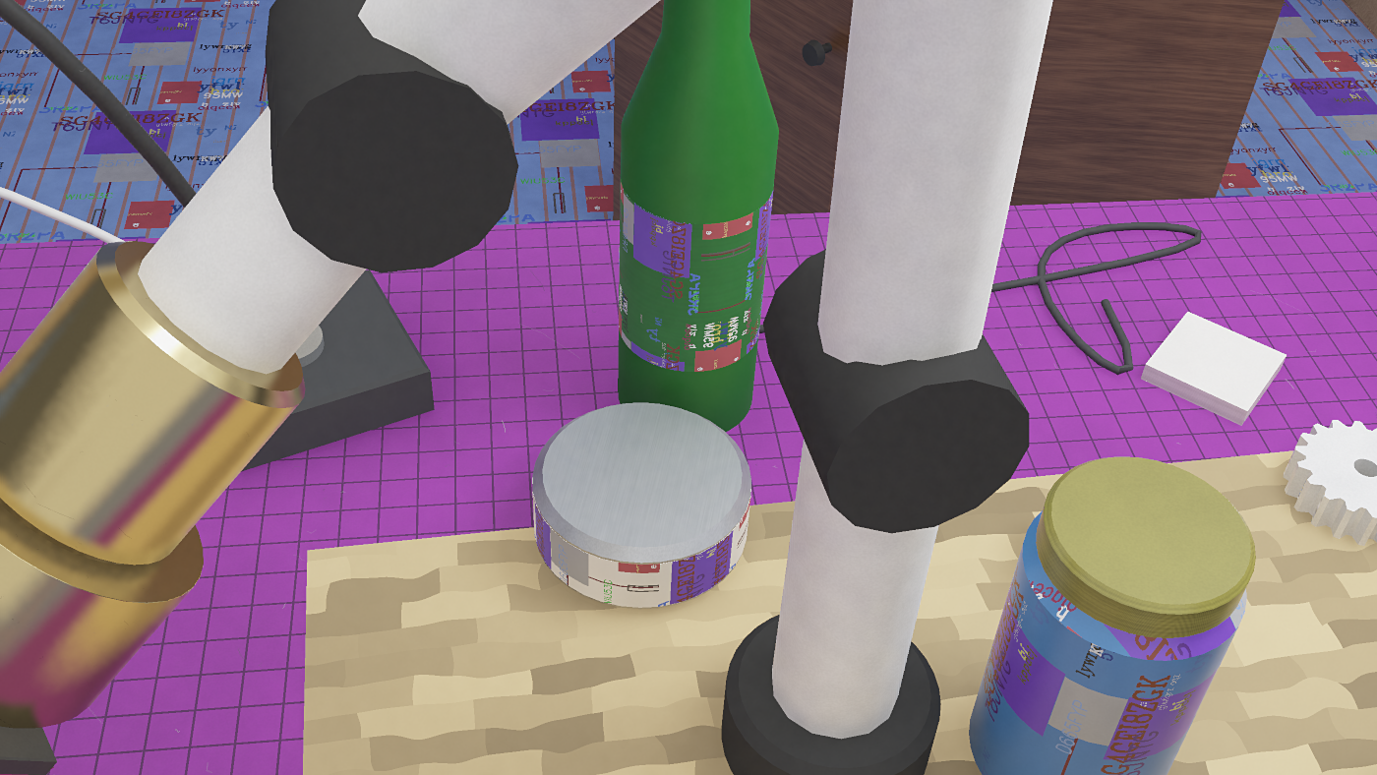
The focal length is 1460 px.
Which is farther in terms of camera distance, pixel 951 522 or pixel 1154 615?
pixel 951 522

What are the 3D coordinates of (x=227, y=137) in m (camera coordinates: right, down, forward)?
(-0.723, -0.393, 2.291)

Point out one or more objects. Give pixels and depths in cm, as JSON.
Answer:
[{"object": "jar", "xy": [1112, 623], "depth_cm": 42.3}]

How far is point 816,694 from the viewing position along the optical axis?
466 mm

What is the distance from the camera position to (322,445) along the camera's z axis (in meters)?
0.612

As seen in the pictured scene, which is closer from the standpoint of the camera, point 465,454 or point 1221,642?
point 1221,642

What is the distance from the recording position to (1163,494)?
446mm

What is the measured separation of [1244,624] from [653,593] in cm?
23.0

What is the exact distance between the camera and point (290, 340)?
0.363 metres

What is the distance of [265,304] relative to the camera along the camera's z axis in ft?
1.153

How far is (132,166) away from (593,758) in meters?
1.953

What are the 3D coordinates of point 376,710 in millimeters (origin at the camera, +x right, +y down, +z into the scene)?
(-111, 115, 520)

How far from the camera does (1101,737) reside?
45.3cm

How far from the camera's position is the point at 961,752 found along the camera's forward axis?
1.698 ft

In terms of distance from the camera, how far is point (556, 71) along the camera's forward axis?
32.9cm

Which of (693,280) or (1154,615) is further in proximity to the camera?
(693,280)

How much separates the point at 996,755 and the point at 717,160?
0.230 m

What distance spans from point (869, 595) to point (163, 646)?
10.68 inches
